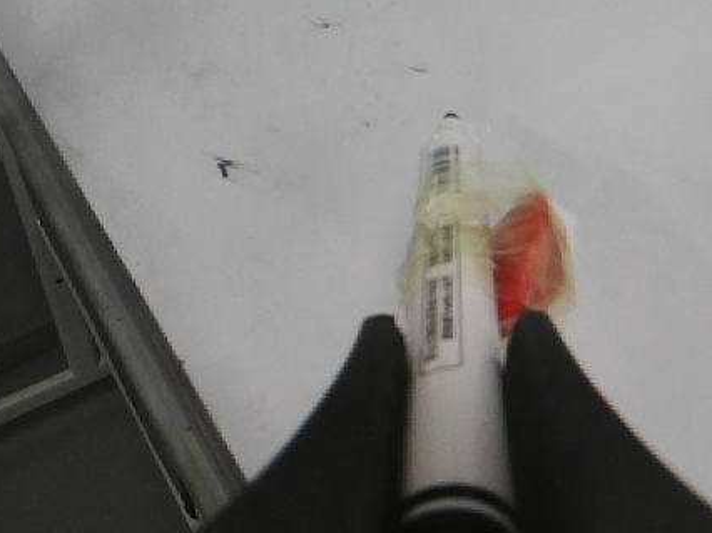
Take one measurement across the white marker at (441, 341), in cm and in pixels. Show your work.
Physical size ≈ 1.3 cm
Opposite edges: (407, 343), (500, 340)
Apparent size = √((500 − 407)² + (343 − 340)²) = 93 px
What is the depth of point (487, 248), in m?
0.126
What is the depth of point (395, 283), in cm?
27.2
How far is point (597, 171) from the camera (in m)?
0.245
